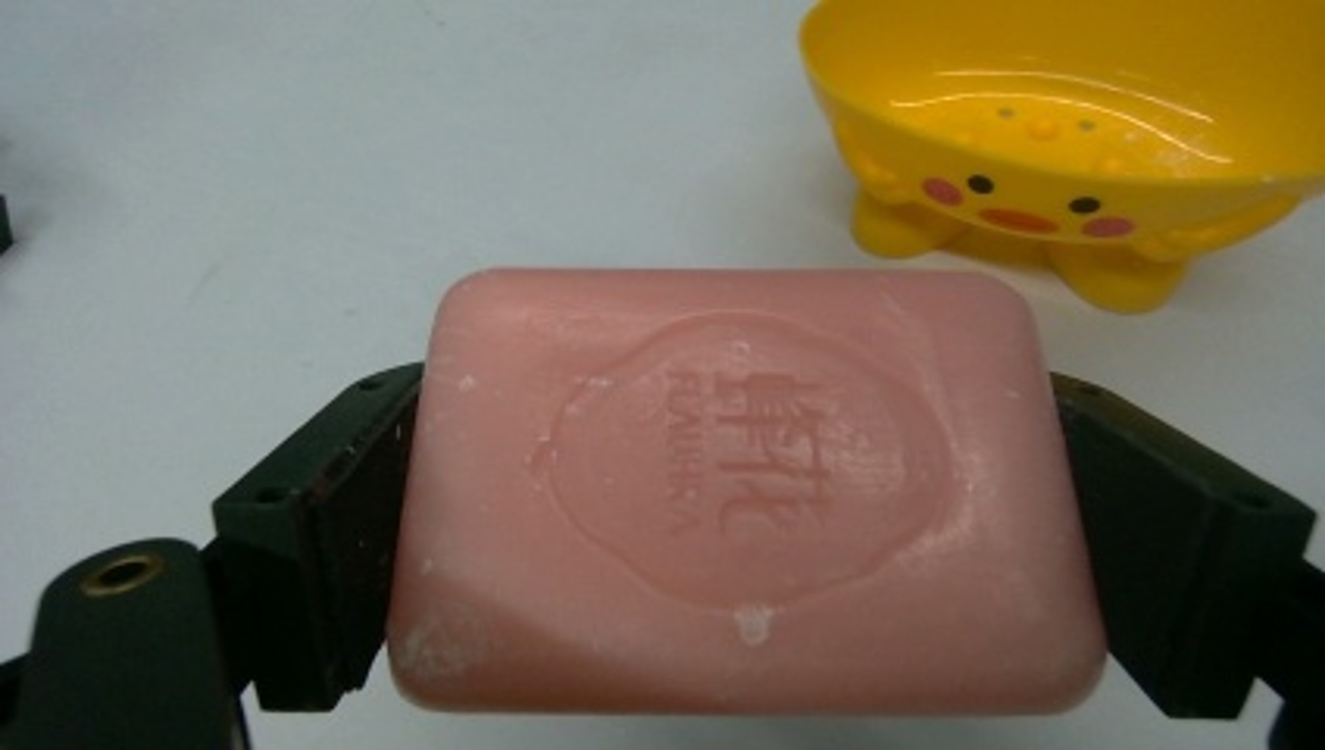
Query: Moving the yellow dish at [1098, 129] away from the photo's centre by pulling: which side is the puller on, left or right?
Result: right
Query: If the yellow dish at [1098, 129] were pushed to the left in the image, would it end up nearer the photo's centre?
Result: yes
